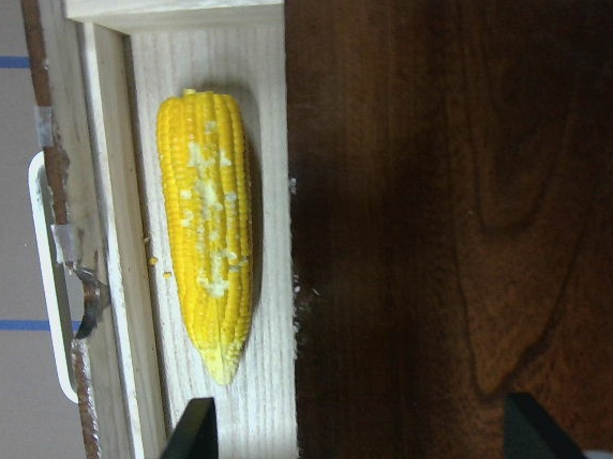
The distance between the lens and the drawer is 297 mm.
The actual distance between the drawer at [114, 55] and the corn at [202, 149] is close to 88 mm.
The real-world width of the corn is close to 47 mm.
